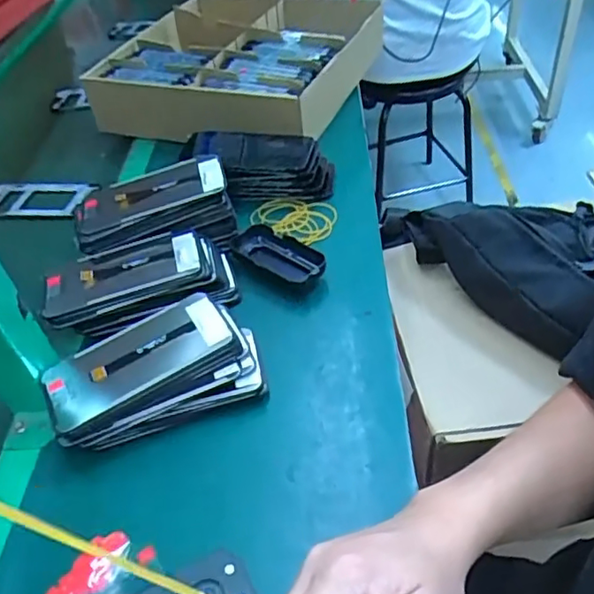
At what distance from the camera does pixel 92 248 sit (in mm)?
604

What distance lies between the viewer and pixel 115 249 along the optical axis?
60.4cm

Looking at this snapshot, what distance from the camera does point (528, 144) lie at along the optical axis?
2.255 meters

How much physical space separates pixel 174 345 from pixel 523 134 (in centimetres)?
212.8

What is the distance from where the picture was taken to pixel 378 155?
2.022m

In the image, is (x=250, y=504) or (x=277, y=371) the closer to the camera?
(x=250, y=504)

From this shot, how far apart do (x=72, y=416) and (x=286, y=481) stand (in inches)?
6.99

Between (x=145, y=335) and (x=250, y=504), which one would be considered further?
(x=145, y=335)

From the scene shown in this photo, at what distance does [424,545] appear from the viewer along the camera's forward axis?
0.312 m

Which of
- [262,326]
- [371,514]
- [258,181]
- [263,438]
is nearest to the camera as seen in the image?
[371,514]

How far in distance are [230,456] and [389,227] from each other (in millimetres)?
363

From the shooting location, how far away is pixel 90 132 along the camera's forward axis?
39.95 inches

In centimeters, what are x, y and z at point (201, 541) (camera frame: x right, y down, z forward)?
(-6.8, 17.5, 41.4)

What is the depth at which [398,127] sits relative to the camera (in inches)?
82.94

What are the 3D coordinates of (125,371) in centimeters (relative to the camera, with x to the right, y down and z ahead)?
(-14.2, 6.2, 47.9)

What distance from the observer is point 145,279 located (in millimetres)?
559

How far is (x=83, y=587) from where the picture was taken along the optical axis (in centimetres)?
40.5

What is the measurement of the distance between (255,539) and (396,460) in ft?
0.403

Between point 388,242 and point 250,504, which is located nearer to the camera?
point 250,504

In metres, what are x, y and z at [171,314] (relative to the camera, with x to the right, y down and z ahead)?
(-0.112, 0.015, 0.516)

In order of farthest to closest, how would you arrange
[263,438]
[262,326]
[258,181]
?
[258,181], [262,326], [263,438]

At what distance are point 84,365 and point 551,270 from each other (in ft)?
1.432

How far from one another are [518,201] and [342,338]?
6.059 feet
